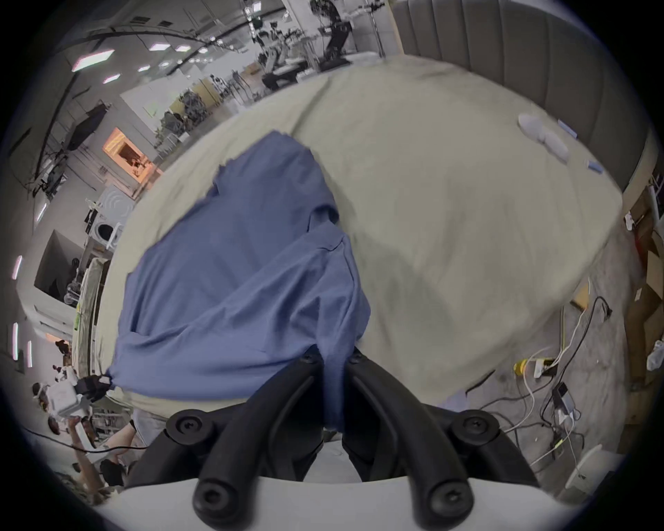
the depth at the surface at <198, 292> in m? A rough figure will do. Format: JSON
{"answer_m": 0.21}
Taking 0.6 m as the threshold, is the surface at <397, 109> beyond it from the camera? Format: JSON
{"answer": false}
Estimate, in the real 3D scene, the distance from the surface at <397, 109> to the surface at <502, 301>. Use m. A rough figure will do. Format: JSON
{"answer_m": 0.38}
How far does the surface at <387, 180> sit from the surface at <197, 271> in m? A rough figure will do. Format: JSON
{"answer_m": 0.28}
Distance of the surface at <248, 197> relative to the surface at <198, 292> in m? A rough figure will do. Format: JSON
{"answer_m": 0.15}
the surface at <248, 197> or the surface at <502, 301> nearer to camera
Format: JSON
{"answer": "surface at <502, 301>"}
